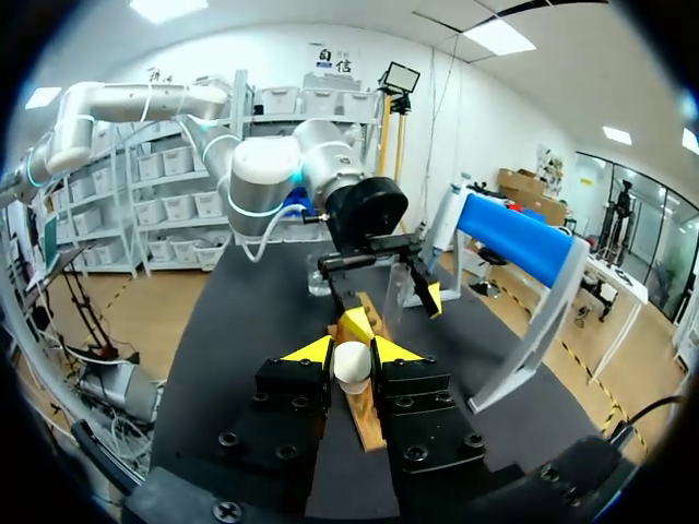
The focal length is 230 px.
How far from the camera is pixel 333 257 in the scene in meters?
0.258

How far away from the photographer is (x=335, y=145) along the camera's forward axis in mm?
327

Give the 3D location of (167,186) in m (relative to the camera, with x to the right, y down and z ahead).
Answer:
(-1.971, -0.729, 1.758)

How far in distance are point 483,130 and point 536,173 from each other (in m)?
1.623

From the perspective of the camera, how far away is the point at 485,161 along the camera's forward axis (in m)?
2.670

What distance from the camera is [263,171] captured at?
0.288 metres

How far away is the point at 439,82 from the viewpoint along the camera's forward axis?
2073 millimetres

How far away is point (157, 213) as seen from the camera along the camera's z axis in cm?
151.2

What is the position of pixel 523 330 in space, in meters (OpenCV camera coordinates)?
(1.385, 0.614, 1.436)

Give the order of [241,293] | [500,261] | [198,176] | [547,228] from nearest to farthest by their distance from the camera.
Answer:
[547,228] < [241,293] < [198,176] < [500,261]

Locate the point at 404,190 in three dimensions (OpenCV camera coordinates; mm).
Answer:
(583, -750, 2559)

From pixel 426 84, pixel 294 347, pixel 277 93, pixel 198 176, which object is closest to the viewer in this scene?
pixel 294 347

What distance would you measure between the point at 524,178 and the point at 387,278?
129.28 inches

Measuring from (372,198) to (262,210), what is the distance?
20.2cm

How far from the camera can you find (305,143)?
1.114ft

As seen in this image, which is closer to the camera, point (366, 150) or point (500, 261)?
point (500, 261)

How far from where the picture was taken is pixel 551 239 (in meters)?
0.212

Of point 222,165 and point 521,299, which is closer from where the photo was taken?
point 222,165

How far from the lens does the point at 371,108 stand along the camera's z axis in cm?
161.2

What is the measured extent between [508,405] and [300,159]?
1.720 feet

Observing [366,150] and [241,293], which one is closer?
[241,293]

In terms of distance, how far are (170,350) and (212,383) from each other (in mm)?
1276

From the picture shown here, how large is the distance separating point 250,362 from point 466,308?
47.9cm
